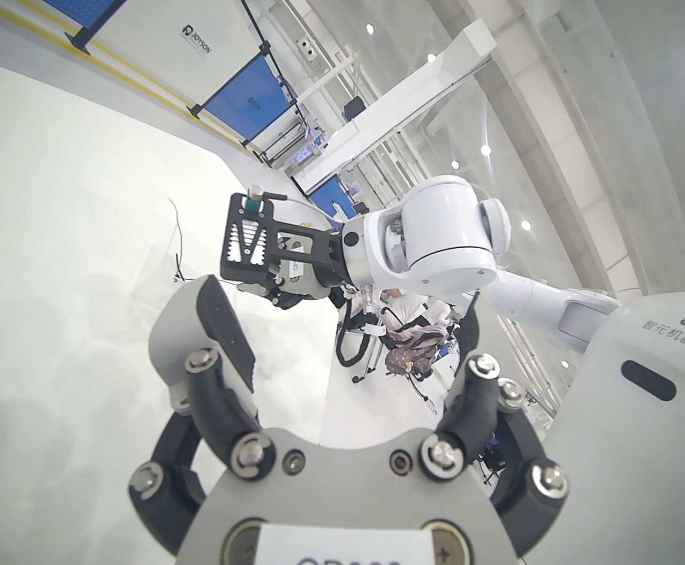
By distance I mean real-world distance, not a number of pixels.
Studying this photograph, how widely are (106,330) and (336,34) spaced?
18.954ft

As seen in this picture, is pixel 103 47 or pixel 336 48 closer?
pixel 103 47

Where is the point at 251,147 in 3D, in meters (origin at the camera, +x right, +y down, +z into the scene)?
(-1.629, -2.289, 4.263)

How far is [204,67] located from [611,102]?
13.768 feet

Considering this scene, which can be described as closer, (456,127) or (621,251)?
(621,251)

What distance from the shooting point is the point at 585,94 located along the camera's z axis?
255.7 centimetres

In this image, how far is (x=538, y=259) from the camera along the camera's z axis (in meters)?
4.65

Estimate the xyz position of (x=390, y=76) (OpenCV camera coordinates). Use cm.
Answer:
(74.4, -358.7, 431.7)

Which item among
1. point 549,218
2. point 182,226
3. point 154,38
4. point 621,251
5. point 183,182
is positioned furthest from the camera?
point 549,218

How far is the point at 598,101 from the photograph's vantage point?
97.31 inches

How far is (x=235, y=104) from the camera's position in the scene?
3.21 m

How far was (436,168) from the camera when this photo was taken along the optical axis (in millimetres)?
5150

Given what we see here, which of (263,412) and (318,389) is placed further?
(318,389)

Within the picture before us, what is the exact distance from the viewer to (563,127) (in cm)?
299.9

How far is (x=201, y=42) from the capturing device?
2.13m

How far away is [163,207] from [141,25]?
253.8cm

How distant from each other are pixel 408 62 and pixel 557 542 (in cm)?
541.9

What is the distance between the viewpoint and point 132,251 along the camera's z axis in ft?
0.91

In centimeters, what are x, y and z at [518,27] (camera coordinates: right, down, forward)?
(198.9, -299.6, 268.4)

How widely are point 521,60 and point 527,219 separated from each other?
244.2 cm

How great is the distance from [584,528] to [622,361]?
0.683ft

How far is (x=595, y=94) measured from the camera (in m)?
2.45

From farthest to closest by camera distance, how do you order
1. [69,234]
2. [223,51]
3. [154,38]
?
[223,51]
[154,38]
[69,234]
